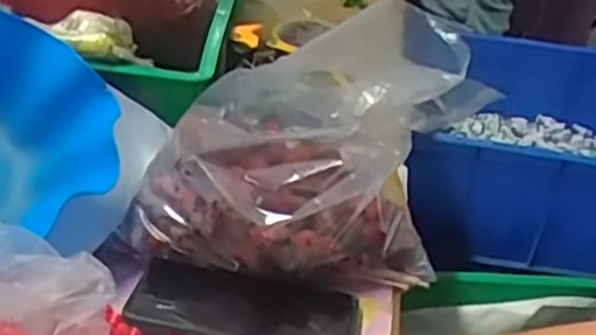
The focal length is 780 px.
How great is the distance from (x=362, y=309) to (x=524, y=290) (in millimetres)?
472

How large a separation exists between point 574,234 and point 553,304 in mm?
346

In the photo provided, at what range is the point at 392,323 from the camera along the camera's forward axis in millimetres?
592

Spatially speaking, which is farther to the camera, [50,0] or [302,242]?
[50,0]

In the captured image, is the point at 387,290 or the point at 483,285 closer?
the point at 387,290

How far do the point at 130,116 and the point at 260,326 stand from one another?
0.785 feet

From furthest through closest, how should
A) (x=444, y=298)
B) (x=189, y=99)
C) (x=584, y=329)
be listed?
(x=444, y=298) > (x=189, y=99) > (x=584, y=329)

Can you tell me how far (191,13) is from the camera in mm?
917

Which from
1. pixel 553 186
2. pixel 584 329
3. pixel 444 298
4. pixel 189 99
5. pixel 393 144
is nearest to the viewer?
pixel 584 329

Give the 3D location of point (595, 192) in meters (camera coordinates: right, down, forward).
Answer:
(0.483, 0.040, 1.271)

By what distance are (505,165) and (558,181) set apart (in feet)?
0.292

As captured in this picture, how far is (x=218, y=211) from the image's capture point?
1.887 feet

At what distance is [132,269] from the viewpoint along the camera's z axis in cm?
61.6

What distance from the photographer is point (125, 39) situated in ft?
2.613

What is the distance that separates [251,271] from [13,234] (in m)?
0.196

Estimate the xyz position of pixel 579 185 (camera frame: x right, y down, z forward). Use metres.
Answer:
(0.455, 0.028, 1.265)

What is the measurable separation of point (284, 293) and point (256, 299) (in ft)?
0.075

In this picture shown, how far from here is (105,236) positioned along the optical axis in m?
0.643

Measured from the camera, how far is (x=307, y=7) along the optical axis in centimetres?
121.5

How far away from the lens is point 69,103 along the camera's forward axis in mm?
678

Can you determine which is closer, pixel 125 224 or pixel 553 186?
pixel 125 224

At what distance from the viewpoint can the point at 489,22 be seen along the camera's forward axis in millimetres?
1931

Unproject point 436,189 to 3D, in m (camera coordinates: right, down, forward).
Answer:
(0.227, 0.036, 1.275)
